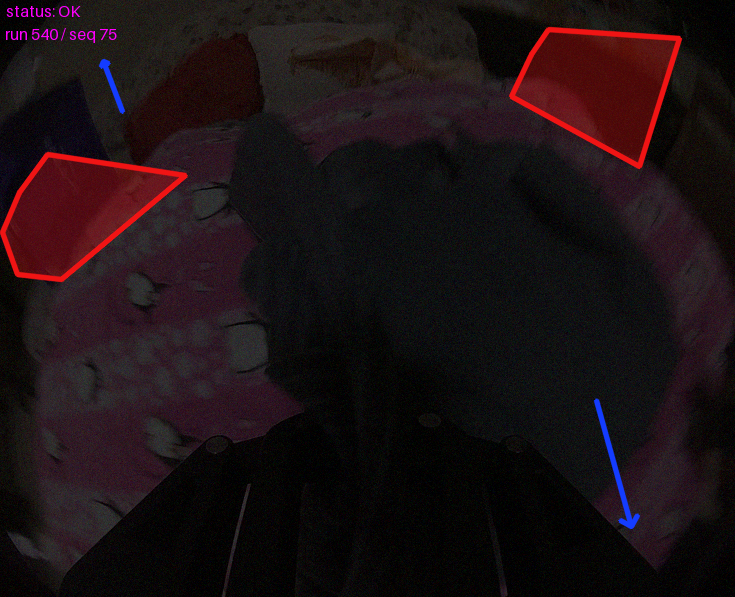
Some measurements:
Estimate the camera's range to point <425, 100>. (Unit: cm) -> About 34.7 centimeters.
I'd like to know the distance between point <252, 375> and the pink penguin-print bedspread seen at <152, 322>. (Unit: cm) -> About 11.4 centimeters.
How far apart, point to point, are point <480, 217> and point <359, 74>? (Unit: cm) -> About 59.9 centimeters.
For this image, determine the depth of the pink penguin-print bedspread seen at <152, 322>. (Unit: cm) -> About 20.1 centimeters.
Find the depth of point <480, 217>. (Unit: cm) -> About 17.0 centimeters.
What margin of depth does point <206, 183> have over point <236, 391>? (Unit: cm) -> About 4.8 centimeters.
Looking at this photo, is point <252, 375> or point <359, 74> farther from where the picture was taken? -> Point <359, 74>.
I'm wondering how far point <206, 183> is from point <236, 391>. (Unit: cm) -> About 20.1 centimeters.
